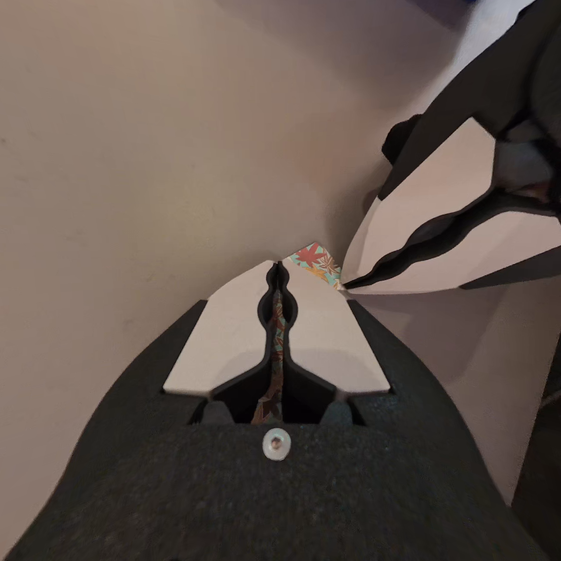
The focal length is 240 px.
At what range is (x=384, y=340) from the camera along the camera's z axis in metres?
0.078

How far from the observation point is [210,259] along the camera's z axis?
0.142m

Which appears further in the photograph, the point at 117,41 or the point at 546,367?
the point at 546,367

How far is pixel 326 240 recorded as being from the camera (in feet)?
0.507

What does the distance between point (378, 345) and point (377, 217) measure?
67 mm

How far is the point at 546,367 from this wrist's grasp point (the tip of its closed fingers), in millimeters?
212

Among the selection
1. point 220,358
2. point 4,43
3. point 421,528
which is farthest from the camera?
point 4,43

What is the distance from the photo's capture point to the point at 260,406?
5.50 inches

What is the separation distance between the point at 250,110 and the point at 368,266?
0.126 meters

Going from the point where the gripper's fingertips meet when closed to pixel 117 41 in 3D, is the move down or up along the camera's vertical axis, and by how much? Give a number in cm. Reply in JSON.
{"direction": "up", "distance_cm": 13.4}

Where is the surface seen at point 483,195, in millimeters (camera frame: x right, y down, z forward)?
(82, -34, 95)

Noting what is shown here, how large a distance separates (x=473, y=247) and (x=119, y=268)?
180 millimetres

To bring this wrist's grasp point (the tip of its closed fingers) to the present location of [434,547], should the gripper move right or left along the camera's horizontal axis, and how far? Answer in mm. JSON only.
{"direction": "right", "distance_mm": 25}

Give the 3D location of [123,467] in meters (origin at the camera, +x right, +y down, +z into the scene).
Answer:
(-0.030, 0.036, 0.046)

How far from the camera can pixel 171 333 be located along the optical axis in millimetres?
80

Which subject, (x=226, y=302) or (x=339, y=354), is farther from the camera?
(x=226, y=302)

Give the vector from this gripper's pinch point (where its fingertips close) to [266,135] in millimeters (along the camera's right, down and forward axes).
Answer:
(-8, -84, 10)

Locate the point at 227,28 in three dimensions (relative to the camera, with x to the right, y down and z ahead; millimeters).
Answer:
(-34, -164, 154)

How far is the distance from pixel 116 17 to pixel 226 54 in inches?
2.61

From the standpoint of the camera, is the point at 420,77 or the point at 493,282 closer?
the point at 493,282

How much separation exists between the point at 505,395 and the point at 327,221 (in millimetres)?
175

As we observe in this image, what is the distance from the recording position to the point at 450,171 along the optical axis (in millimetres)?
95

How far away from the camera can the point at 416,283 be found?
124 millimetres

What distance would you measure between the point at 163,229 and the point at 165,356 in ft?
0.301

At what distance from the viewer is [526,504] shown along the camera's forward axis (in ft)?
0.532

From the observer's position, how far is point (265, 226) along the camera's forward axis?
0.149 meters

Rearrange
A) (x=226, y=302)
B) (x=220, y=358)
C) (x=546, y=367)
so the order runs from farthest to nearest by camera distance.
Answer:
(x=546, y=367)
(x=226, y=302)
(x=220, y=358)
